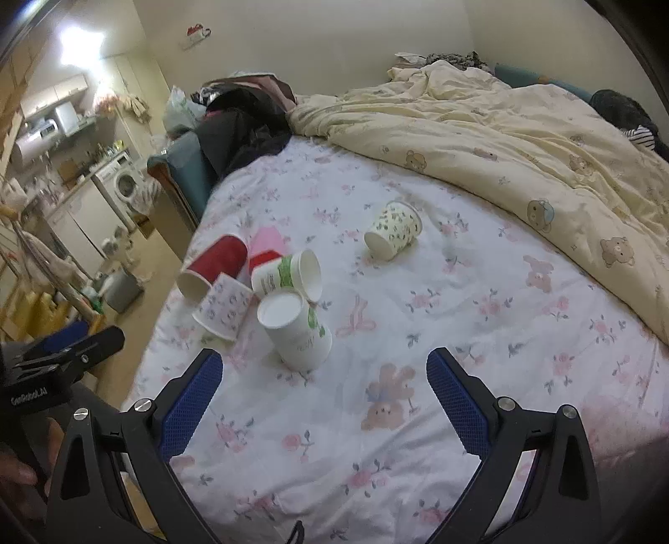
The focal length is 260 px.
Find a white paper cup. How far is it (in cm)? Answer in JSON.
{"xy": [303, 340], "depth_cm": 26.7}
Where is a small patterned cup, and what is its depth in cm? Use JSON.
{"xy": [398, 223], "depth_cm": 35.5}
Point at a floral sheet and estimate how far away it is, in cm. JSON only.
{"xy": [284, 446], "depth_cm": 22.9}
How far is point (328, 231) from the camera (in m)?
0.462
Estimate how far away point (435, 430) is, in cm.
20.2
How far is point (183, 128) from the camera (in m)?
0.836
